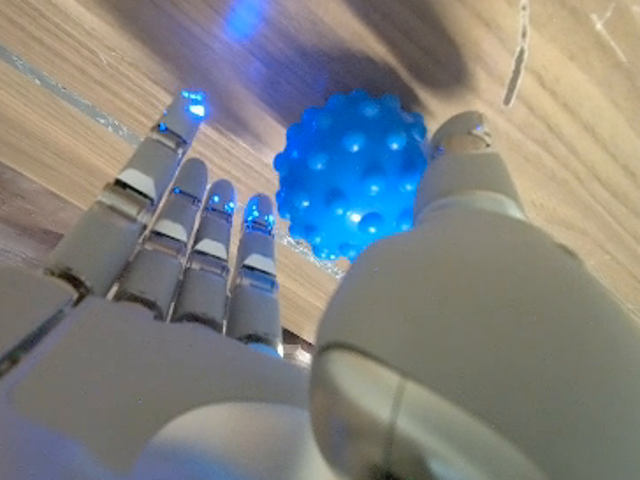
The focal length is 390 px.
Between the spot at <405, 48> and the spot at <245, 139>, the more distant from the lens is the spot at <245, 139>.
Relative to the camera, the spot at <616, 94> sits at a depth of 5.5 inches.
Seen from the camera, the spot at <609, 130> lies at a depth of 6.0 inches.
Looking through the camera, the spot at <23, 262> is about 14.7 inches away.
Out of the spot at <301, 310> and the spot at <639, 180>, the one further from the camera is the spot at <301, 310>.
From the spot at <23, 262> to the spot at <639, 180> it is 18.9 inches.
The estimated distance from the spot at <245, 139> to the spot at <609, 130> is 5.9 inches.
